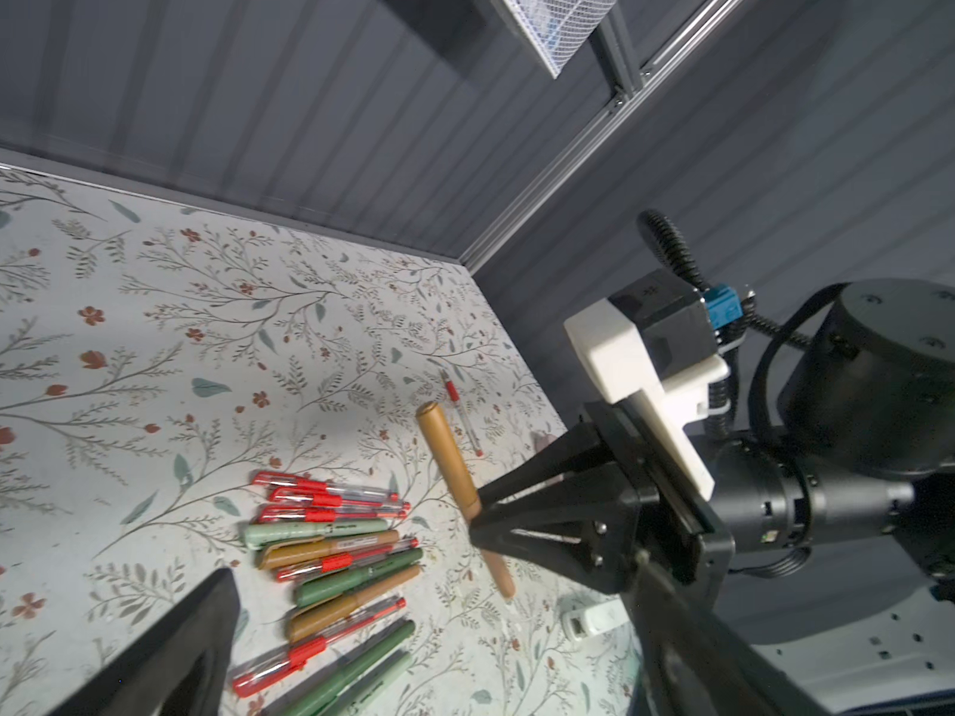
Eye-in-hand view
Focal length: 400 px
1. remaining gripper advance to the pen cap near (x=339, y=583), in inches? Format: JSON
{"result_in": 5.9}
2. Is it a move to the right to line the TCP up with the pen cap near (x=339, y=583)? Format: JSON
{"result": false}
